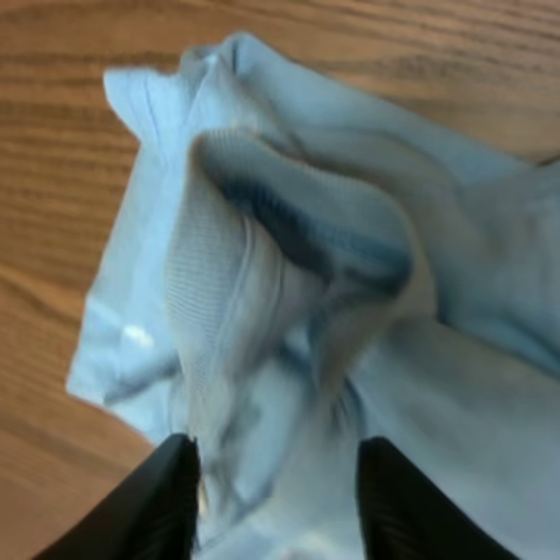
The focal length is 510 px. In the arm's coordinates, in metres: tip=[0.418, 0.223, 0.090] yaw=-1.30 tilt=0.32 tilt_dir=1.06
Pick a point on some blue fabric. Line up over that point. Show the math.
Blue fabric: at (371, 280)
Spot straight below the gripper: (328, 340)
Error right in the image ≈ 0.012 m
Error up in the image ≈ 0.018 m
Image right, in the arm's axes = (cos(yaw), sin(yaw)) = (cos(-1.30), sin(-1.30)) = (0.267, -0.964)
Image up, in the arm's axes = (-sin(yaw), cos(yaw)) = (0.964, 0.267)
Move = error right * image right + error up * image up = 0.012 * (0.267, -0.964) + 0.018 * (0.964, 0.267) = (0.021, -0.007) m
Goal = tip + move = (0.418, 0.223) + (0.021, -0.007) = (0.439, 0.216) m
Length of the move = sqrt(0.021^2 + (-0.007)^2) = 0.022 m
Lined up to begin with (within 0.02 m)? 0.022 >= 0.02, so no
